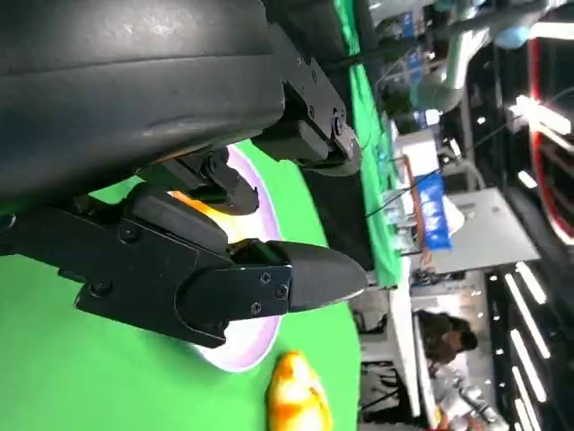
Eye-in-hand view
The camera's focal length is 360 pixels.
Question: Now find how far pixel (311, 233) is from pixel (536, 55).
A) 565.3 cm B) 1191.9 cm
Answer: A

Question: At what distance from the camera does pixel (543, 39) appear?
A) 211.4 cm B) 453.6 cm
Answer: B

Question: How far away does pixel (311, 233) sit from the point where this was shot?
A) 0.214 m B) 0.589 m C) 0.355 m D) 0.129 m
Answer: B

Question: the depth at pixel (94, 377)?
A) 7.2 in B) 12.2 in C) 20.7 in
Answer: A

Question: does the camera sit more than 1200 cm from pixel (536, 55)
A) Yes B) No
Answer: B

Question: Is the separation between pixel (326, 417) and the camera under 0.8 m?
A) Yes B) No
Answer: A

